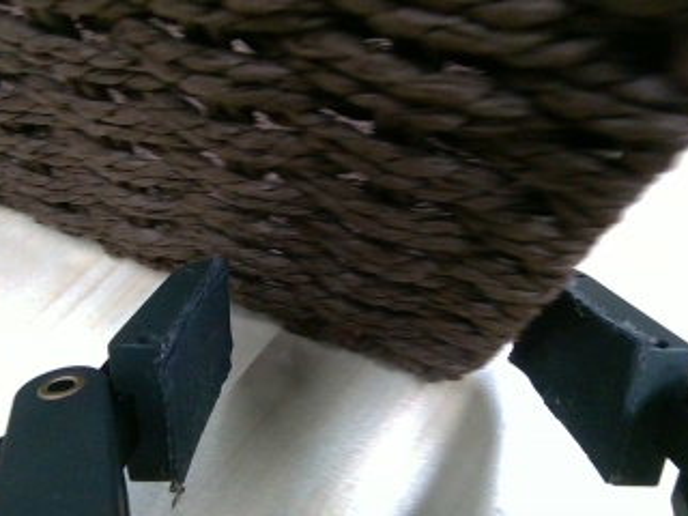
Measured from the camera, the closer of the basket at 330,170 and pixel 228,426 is the basket at 330,170.
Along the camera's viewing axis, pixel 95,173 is 9.6 cm out.
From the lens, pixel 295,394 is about 11.2 cm away.
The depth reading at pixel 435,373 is 11.2 cm.
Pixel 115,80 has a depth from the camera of 7.1 cm.
